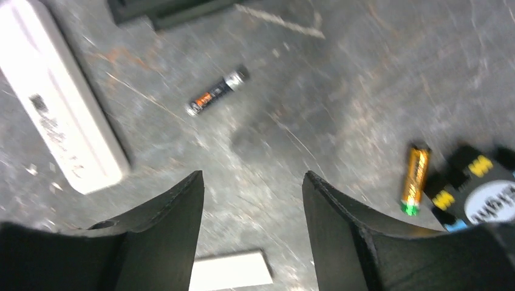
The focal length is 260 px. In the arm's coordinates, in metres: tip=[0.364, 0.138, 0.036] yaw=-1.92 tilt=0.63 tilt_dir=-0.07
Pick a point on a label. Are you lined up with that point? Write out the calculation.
Label: pixel (491, 200)
Going straight down, the gripper lands at: (262, 159)
Gap right in the picture ≈ 0.125 m
Gap up in the picture ≈ -0.008 m
Picture right, in the arm's axes = (cos(yaw), sin(yaw)) = (cos(-1.92), sin(-1.92)) = (-0.342, -0.940)
Picture up, in the arm's axes = (-sin(yaw), cos(yaw)) = (0.940, -0.342)
Move = gap right · picture right + gap up · picture up = 0.125 · (-0.342, -0.940) + (-0.008) · (0.940, -0.342) = (-0.050, -0.115) m
Target = tip + move = (0.364, 0.138) + (-0.050, -0.115) = (0.314, 0.023) m
Length of the move = √((-0.050)² + (-0.115)²) = 0.125 m
Lined up (within 0.02 m)? 0.125 ≥ 0.02, so no
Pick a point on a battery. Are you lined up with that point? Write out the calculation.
Battery: pixel (235, 79)
Going straight down, the gripper lands at: (262, 159)
Gap right in the picture ≈ -0.018 m
Gap up in the picture ≈ 0.052 m
Picture right, in the arm's axes = (cos(yaw), sin(yaw)) = (cos(-1.92), sin(-1.92)) = (-0.342, -0.940)
Picture up, in the arm's axes = (-sin(yaw), cos(yaw)) = (0.940, -0.342)
Move = gap right · picture right + gap up · picture up = -0.018 · (-0.342, -0.940) + 0.052 · (0.940, -0.342) = (0.055, -0.001) m
Target = tip + move = (0.364, 0.138) + (0.055, -0.001) = (0.419, 0.137) m
Length of the move = √(0.055² + (-0.001)²) = 0.055 m
Lined up (within 0.02 m)? 0.055 ≥ 0.02, so no
